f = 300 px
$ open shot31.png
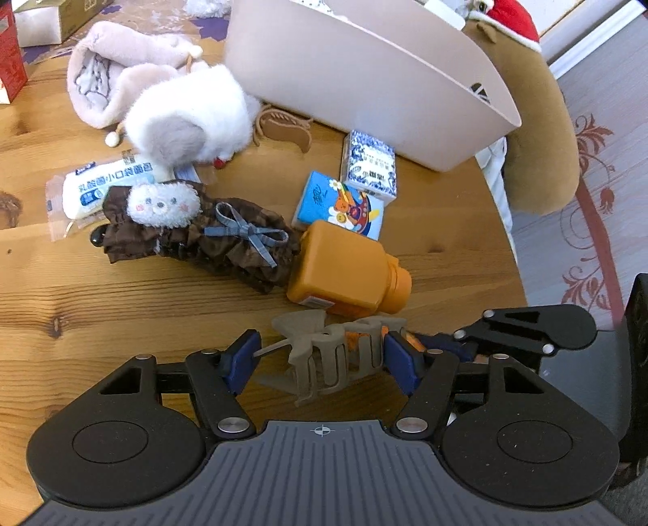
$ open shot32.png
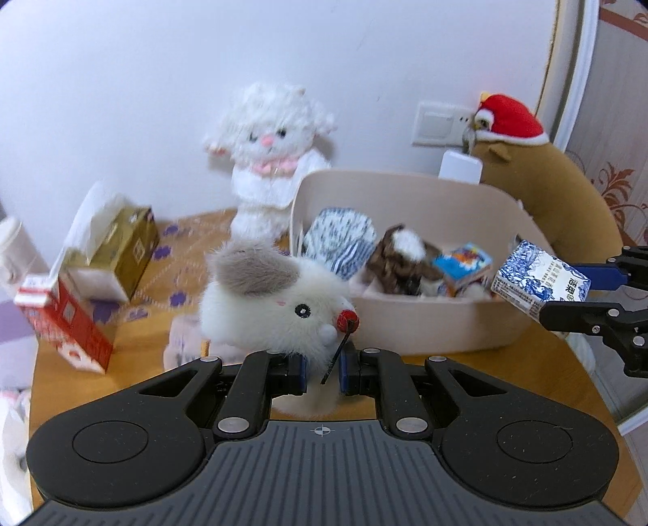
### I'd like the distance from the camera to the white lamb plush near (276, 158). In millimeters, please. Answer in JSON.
{"estimate_mm": 350}

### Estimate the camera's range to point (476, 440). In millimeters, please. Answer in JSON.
{"estimate_mm": 50}

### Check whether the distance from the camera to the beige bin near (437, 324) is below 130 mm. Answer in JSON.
{"estimate": false}

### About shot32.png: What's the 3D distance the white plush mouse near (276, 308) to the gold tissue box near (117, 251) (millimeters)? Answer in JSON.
{"estimate_mm": 318}

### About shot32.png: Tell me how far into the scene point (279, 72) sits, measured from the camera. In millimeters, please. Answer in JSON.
{"estimate_mm": 371}

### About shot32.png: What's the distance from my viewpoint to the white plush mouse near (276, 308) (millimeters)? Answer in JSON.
{"estimate_mm": 122}

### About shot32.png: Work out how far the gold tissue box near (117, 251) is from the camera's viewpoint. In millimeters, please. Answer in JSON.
{"estimate_mm": 324}

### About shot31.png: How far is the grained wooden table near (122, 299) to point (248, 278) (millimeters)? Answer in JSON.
{"estimate_mm": 87}

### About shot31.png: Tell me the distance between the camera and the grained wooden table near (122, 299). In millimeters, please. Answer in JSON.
{"estimate_mm": 163}

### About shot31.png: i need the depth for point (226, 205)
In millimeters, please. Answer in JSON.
{"estimate_mm": 173}

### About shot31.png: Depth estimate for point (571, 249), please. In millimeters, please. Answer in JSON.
{"estimate_mm": 572}

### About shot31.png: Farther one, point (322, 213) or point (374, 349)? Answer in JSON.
{"estimate": "point (322, 213)"}

